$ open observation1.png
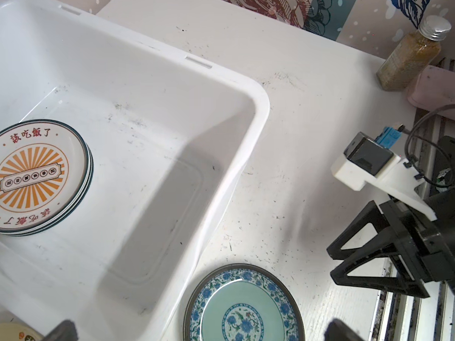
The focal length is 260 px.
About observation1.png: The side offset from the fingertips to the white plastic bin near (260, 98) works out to 3.0 inches right.
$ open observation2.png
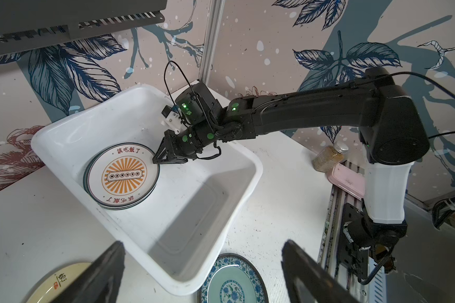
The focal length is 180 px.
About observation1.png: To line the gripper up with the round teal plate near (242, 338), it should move 2.3 inches right and 8.8 inches down.
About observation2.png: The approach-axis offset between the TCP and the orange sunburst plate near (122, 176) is 13.1 inches.
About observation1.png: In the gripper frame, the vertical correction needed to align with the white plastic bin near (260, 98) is 1.5 inches up.
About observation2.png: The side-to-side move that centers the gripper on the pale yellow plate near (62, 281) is 10.5 inches left.
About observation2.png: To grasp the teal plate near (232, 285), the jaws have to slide right.
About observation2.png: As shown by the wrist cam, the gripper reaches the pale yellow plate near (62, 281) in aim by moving down.
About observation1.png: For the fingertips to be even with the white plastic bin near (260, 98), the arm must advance 9.8 inches.
